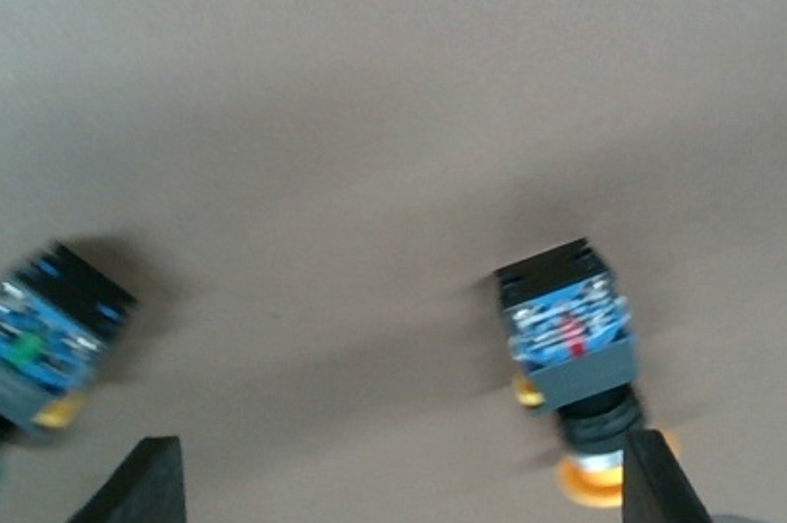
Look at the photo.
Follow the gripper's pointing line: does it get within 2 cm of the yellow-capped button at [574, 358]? no
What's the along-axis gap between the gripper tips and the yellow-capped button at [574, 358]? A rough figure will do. 6 cm
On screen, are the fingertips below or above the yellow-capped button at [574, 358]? below
